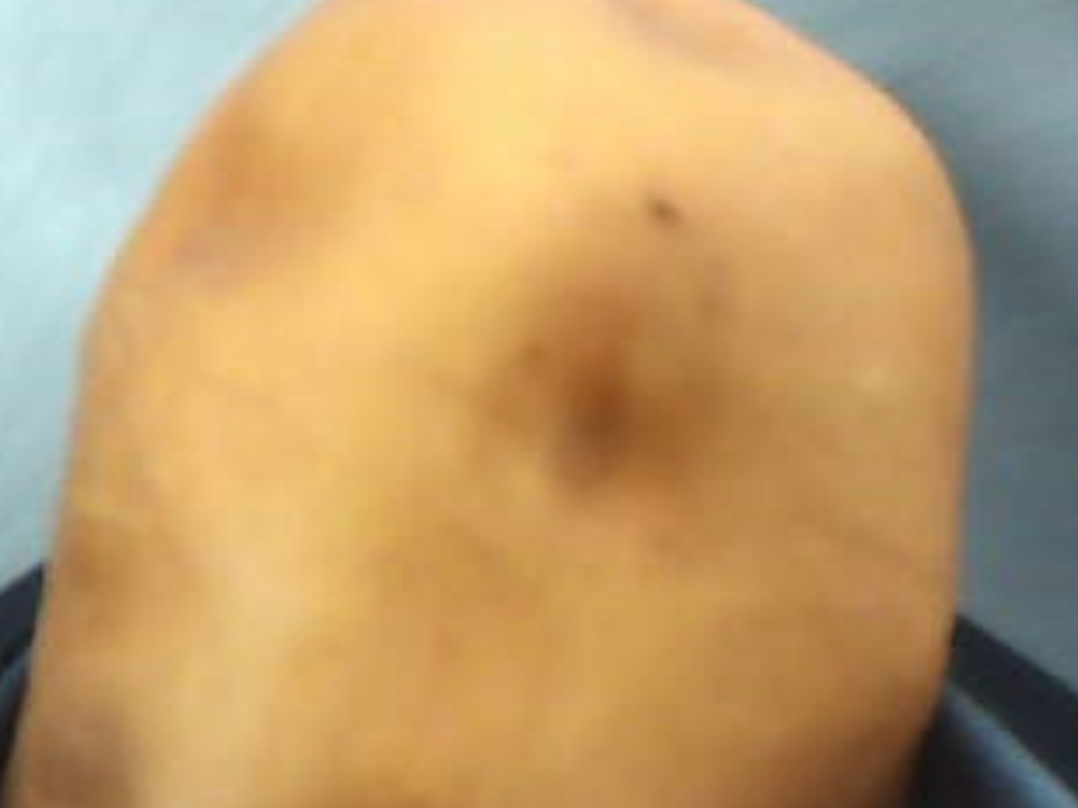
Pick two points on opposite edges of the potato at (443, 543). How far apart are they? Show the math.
Actual size ≈ 5.2 cm
Edges: (72, 473), (945, 638)
Size in pixels = sqrt((945 - 72)^2 + (638 - 473)^2) = 888 px
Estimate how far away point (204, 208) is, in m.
0.09
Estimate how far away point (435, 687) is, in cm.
7.8
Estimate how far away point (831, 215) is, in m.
0.09
